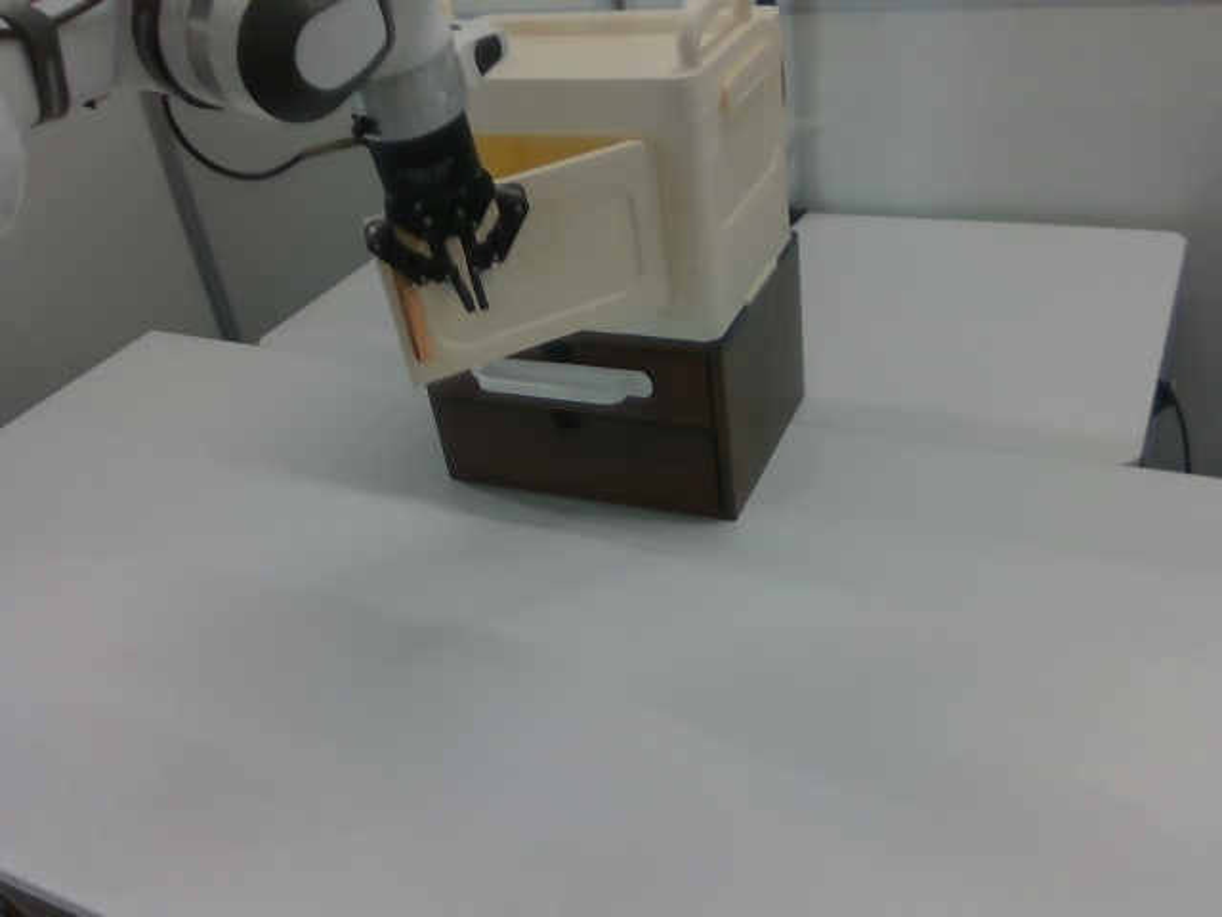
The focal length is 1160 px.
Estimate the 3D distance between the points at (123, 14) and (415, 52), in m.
0.179
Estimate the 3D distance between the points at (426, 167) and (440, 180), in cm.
1.5
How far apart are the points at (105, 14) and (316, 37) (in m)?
0.139
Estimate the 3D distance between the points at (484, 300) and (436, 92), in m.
0.199
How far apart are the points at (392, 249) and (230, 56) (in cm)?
23.7
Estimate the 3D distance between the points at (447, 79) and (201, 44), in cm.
17.0
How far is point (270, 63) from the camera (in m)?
0.675
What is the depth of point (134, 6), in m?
0.711
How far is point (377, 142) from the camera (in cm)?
83.3
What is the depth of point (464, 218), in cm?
88.2
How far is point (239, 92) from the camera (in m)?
0.694
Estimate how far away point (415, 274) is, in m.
0.915
